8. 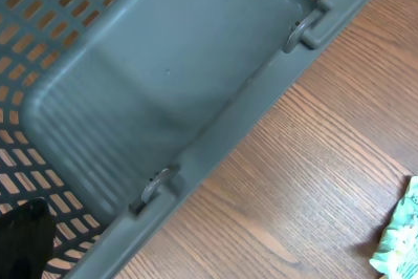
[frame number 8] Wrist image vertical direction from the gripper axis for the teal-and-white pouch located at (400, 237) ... Down.
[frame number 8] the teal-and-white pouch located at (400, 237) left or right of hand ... Right.
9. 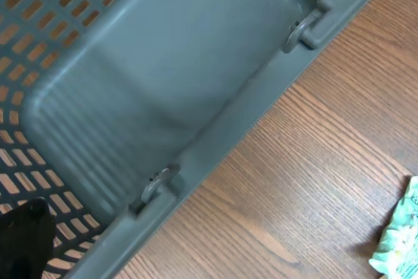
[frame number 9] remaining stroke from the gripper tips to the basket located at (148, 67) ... 339 mm.
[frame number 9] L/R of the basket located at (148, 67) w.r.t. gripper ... Left.
